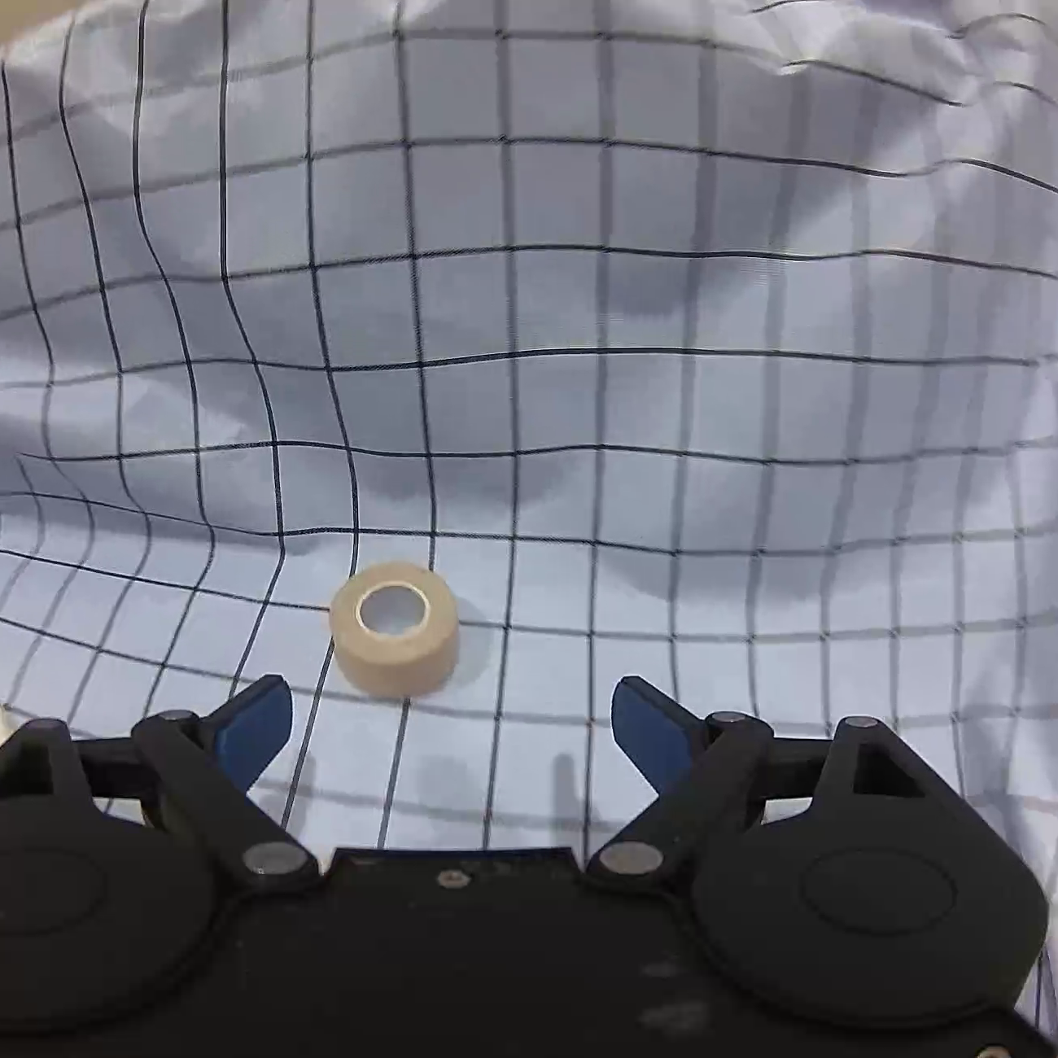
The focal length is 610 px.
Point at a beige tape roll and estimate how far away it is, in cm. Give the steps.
Position in the image: (397, 640)
Edges: (332, 638), (458, 624)
Size in pixels = √((458 - 332)² + (638 - 624)²) = 127 px
True size ≈ 4.4 cm
Distance from the camera = focal length × true size / size in pixels = 610 × 4.4 / 127 = 21.1 cm
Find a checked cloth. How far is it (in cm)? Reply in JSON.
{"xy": [523, 326], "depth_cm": 18.4}
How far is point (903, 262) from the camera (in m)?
0.142
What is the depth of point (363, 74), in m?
0.139
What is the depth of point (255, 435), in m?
0.215
